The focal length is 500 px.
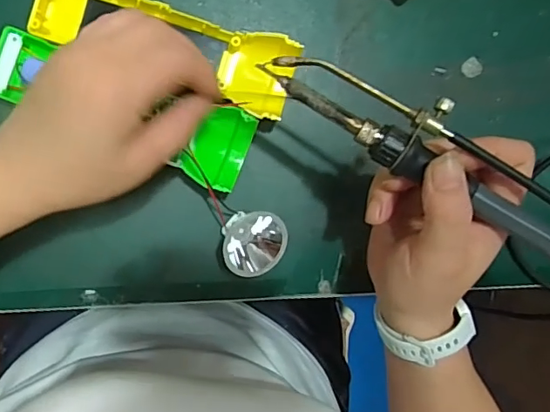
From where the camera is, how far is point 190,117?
26.6 centimetres

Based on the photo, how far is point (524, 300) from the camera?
0.772 metres

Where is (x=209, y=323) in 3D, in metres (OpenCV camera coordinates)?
(-0.055, 0.099, 0.417)

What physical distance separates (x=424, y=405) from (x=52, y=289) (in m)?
0.258

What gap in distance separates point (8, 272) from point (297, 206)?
198 millimetres

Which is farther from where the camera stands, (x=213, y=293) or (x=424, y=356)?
(x=213, y=293)

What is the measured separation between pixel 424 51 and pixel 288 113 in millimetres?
104

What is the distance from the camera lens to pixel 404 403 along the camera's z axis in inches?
13.74

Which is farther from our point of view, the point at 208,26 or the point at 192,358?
the point at 192,358

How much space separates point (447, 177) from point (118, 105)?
15.4 cm

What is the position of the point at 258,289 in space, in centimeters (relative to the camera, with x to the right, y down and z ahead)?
(-1.2, 5.8, 34.5)

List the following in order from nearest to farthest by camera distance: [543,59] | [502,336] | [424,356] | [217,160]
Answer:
[424,356]
[217,160]
[543,59]
[502,336]

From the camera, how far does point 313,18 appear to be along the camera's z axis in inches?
13.47

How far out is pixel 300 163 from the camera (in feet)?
1.146

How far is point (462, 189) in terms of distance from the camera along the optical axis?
0.238 m

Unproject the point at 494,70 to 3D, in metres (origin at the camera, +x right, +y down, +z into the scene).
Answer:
(0.154, -0.096, 0.364)

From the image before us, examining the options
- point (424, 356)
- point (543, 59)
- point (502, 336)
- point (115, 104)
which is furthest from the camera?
point (502, 336)

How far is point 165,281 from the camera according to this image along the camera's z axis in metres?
0.335

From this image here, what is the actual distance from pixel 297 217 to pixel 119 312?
0.606 feet

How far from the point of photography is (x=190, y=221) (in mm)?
336

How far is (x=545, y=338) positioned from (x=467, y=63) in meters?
0.517

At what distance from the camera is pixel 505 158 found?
0.844ft

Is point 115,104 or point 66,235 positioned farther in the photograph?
point 66,235
